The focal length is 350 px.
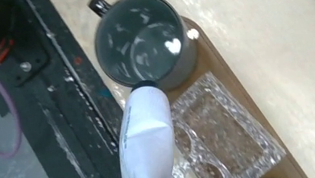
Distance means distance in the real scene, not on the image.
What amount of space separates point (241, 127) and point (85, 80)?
0.251m

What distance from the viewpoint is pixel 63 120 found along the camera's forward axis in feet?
1.584

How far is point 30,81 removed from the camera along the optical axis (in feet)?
1.649

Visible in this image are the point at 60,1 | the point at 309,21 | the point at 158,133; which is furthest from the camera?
the point at 60,1

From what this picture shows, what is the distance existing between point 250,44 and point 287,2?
0.061 metres

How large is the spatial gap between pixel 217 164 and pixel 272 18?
0.644 ft

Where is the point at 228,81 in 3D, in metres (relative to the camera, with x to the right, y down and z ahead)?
(0.080, -0.008, 0.399)

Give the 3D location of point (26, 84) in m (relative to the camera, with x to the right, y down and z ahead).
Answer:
(-0.188, -0.006, 0.504)

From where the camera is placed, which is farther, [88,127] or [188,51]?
[88,127]

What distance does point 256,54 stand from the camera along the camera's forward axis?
1.359 ft

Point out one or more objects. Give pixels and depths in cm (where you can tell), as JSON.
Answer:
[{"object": "toothpaste tube", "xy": [147, 135], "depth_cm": 17.2}, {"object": "clear glass holder", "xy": [225, 151]}, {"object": "grey mug", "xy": [145, 41], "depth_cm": 36.2}, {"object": "tray", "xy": [210, 53], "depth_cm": 40.5}]

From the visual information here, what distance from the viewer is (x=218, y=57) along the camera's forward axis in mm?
405

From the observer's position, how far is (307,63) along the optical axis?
396 millimetres

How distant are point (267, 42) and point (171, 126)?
0.262 meters

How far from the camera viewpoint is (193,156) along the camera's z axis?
0.320 m

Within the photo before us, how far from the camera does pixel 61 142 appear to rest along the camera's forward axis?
1.570 ft

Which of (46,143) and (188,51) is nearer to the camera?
(188,51)

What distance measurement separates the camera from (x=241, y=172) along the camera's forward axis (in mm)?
305
